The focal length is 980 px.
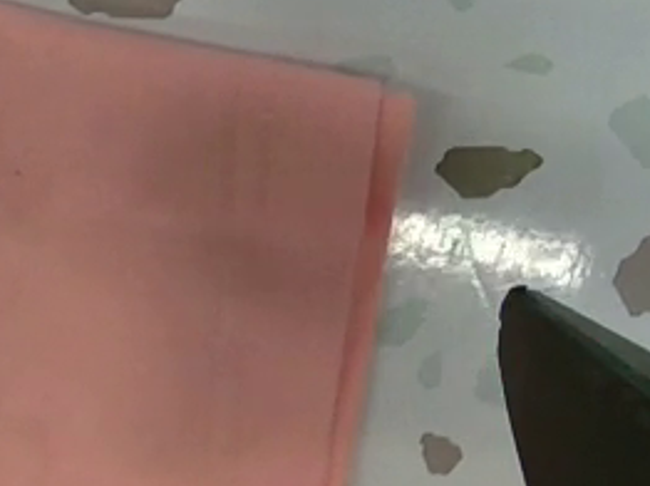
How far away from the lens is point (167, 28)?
0.18m

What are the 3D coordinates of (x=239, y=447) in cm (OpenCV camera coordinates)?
(-1.9, 4.5, 21.7)

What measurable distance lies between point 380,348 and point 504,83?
2.39 inches

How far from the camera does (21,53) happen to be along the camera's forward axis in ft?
0.60

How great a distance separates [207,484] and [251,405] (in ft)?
0.08

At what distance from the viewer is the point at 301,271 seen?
0.661 feet

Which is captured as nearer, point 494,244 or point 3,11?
point 3,11

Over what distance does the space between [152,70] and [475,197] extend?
0.223ft

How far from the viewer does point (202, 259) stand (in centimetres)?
20.0

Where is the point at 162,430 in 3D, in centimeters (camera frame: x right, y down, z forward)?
(-3.6, 4.1, 21.5)

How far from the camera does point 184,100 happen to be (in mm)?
187

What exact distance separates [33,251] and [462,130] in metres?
0.09

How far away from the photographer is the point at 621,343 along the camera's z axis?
121mm

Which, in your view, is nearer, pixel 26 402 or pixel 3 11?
pixel 3 11

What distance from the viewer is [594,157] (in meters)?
0.19

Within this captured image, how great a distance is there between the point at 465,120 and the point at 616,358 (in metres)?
0.08

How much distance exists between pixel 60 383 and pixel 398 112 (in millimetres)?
93

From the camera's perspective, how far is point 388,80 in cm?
18.7

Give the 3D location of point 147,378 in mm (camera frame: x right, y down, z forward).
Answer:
(-39, 29, 210)

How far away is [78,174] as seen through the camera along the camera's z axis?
0.19 meters
